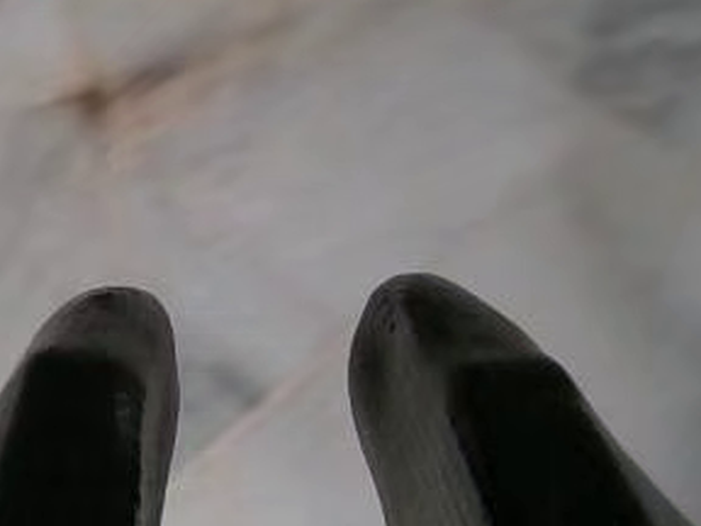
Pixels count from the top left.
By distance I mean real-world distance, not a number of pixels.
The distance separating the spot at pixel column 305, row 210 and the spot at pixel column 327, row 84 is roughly 0.108 metres.
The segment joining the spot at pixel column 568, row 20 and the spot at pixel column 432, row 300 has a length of 0.793 metres.
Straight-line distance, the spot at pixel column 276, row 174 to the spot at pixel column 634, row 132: 0.295 metres.
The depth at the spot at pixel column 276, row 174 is 0.775 metres.
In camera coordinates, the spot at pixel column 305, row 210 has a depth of 0.770 metres.
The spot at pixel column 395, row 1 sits 0.819 metres from the camera.
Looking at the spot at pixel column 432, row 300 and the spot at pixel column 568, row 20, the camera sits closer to the spot at pixel column 432, row 300.
